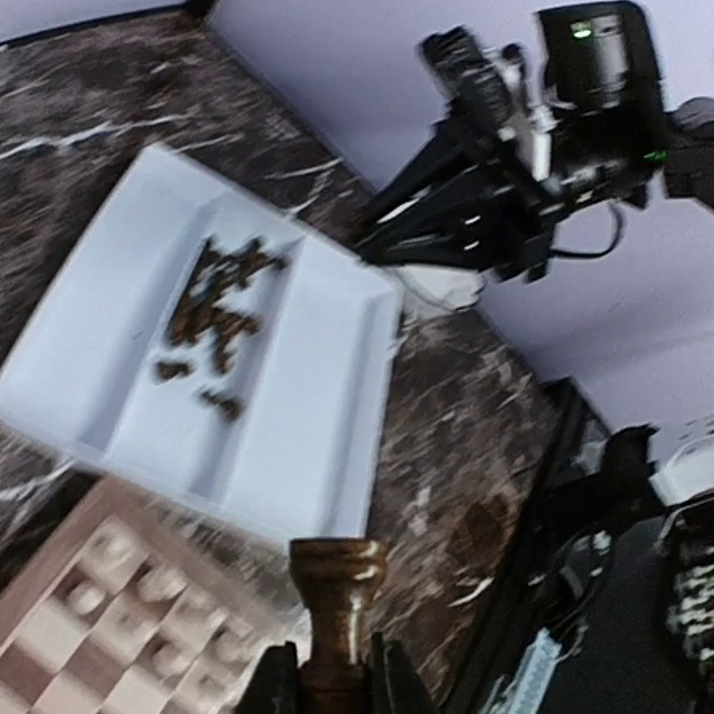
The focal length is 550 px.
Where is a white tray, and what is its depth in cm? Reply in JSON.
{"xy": [283, 474], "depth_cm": 39.9}
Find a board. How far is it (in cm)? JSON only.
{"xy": [122, 644], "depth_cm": 27.2}
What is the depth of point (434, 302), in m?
0.539
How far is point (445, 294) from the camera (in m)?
0.535
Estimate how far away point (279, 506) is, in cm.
38.7
